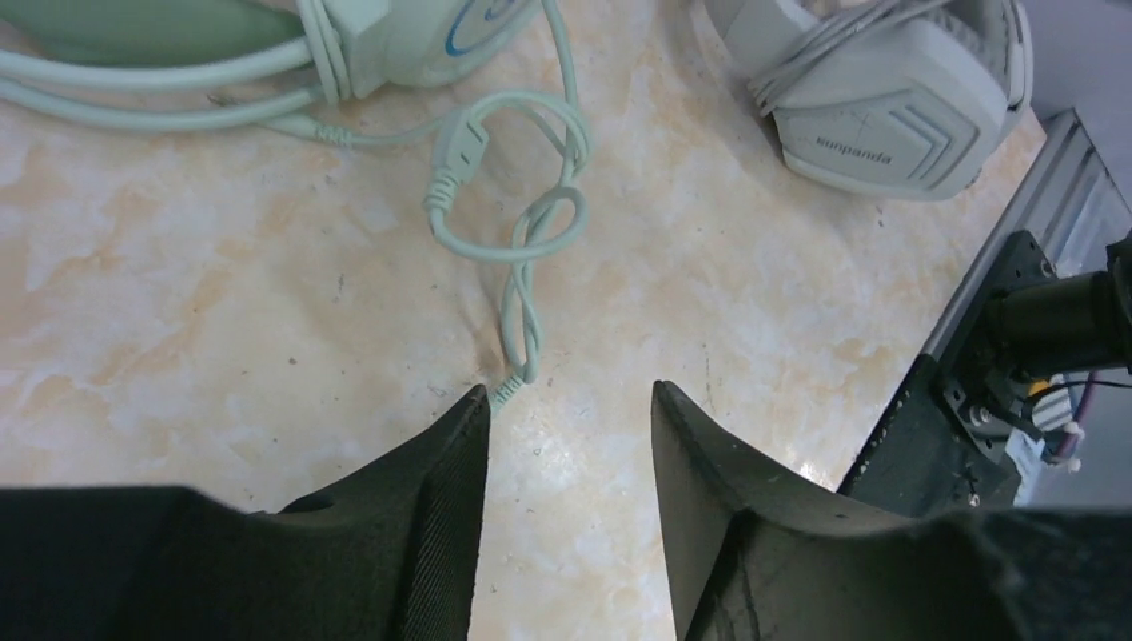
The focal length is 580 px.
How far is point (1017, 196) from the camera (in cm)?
47.5
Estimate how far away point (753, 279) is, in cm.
30.8
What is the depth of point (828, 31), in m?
0.269
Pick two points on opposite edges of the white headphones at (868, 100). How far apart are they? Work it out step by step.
Real size ~ 14.3 cm
Endpoints: (757, 100), (1029, 100)
Size in the image = 1029 - 757 = 272 px
